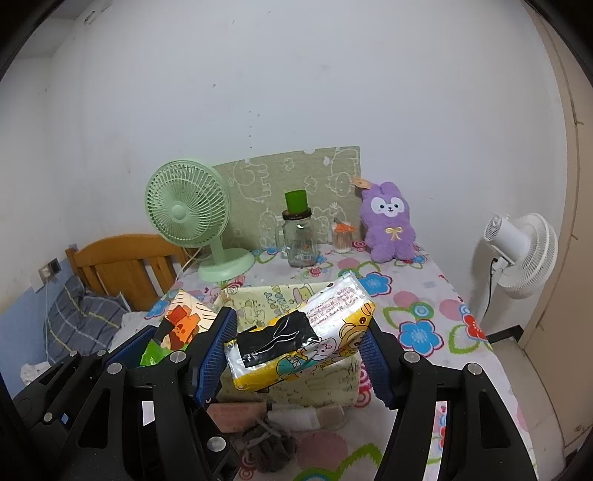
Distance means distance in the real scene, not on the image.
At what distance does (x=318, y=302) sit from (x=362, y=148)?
59.1cm

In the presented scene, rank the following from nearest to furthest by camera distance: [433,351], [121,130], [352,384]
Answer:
[352,384], [433,351], [121,130]

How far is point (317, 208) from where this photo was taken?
0.658 metres

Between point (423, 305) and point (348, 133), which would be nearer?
point (423, 305)

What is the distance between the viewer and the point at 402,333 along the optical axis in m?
0.329

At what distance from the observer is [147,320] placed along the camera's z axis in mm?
445

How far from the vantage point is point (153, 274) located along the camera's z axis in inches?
32.45

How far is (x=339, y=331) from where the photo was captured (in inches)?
3.54

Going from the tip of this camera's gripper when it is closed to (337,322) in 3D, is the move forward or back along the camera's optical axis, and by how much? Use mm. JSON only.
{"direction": "back", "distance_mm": 38}

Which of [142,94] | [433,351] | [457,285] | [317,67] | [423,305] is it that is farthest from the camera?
[457,285]

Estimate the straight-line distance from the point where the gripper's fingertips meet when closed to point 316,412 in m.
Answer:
0.178

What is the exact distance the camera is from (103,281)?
0.868m

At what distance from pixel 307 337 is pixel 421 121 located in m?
0.689

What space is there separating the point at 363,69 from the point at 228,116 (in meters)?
0.413

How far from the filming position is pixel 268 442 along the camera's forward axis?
7.15 inches

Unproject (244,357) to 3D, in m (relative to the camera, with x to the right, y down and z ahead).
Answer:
(-0.022, 0.045, 0.090)

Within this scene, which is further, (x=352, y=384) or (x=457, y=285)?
(x=457, y=285)

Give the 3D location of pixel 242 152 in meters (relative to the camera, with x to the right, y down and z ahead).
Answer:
(-0.150, -0.291, 0.603)

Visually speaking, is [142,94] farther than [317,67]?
Yes

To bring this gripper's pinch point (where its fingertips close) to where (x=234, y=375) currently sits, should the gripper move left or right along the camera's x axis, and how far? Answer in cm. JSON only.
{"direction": "left", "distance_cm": 2.7}

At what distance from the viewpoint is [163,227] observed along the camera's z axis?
1.570 feet

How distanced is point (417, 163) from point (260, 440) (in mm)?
718

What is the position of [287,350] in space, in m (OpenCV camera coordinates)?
(-0.003, 0.040, 0.089)

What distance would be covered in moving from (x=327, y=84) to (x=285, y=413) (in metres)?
0.713

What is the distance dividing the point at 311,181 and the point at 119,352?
611 mm

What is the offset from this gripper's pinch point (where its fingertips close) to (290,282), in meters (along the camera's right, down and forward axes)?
(-0.010, 0.031, 0.397)

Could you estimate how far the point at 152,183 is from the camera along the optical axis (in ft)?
1.413
